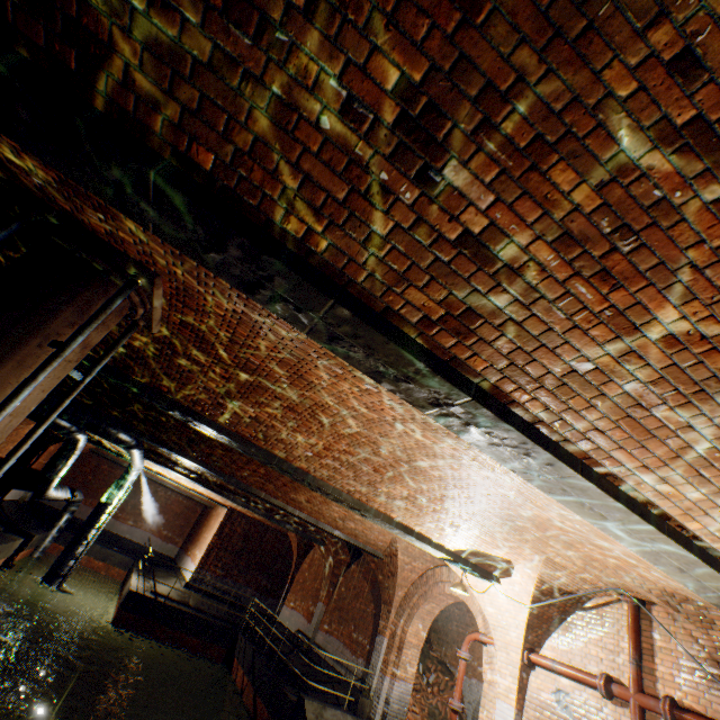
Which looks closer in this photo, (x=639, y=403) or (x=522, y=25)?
(x=522, y=25)

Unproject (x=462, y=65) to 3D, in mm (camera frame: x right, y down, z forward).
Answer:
(432, -1234, 1510)

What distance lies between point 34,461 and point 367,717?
18.8m

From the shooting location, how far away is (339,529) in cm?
1182

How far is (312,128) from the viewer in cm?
182

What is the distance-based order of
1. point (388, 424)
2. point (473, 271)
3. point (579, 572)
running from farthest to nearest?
1. point (579, 572)
2. point (388, 424)
3. point (473, 271)

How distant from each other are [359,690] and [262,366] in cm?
1238

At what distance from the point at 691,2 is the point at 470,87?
28.4 inches

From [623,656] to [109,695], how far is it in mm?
17255

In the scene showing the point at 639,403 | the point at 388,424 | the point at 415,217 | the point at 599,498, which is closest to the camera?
the point at 415,217

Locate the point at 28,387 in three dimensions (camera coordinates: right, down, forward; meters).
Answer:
(-2.78, 0.23, 3.02)

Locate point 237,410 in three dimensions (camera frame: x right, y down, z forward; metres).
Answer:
(-2.04, 0.84, 6.02)

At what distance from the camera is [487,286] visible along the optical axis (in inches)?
86.2

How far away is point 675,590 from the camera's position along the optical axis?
17.5 feet

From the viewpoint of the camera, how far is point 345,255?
7.47 ft

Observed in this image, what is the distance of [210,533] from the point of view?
63.7 feet

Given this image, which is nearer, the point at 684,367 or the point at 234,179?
the point at 234,179

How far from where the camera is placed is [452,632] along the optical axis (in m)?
15.6

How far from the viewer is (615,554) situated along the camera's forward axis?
5.09m

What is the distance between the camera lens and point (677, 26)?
49.5 inches

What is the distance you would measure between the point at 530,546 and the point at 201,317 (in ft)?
22.6

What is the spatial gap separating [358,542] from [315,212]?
1221 centimetres
